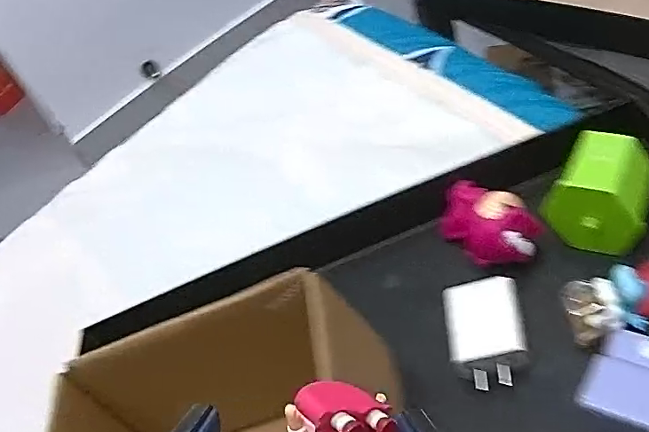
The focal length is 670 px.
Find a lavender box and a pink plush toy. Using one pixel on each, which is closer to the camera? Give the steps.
Lavender box: at (637, 396), depth ≈ 25.4 cm
Pink plush toy: at (490, 223), depth ≈ 35.4 cm
Depths: 25.4 < 35.4
Closer to the camera: lavender box
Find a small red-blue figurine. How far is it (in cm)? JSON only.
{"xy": [628, 298], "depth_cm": 30.4}
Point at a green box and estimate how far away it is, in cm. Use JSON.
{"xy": [601, 192], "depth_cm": 31.6}
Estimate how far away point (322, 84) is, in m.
0.560
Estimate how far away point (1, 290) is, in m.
0.589
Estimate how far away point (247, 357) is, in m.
0.328
